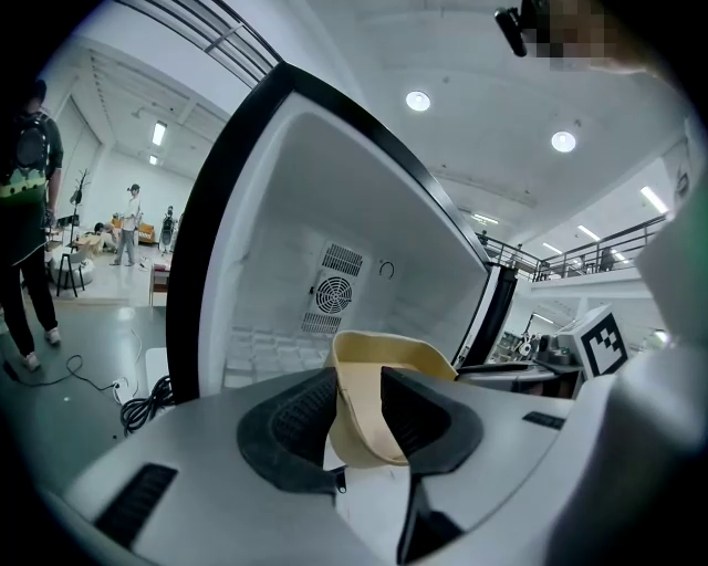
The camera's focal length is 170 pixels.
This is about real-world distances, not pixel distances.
> What's the straight distance from the spot at pixel column 297, row 383 over to the spot at pixel column 353, row 324? Answer in a sentence.
A string stretched from the spot at pixel column 297, row 383 to the spot at pixel column 353, row 324 would measure 33.5 centimetres.
> In this picture, how far from the camera is the spot at pixel column 435, row 158? Answer in a sentence.
In this image, the depth of the spot at pixel column 435, row 158 is roughly 379.3 centimetres.
> Between the spot at pixel column 483, row 188 and the spot at pixel column 306, row 293, which is further from where the shot was taken? Answer in a sentence.
Of the pair the spot at pixel column 306, row 293 and the spot at pixel column 483, row 188, the one farther out is the spot at pixel column 483, row 188.
> Quick one: depth of the spot at pixel column 297, row 383? Answer in a sentence.
The range from the camera to the spot at pixel column 297, row 383 is 7.5 centimetres.
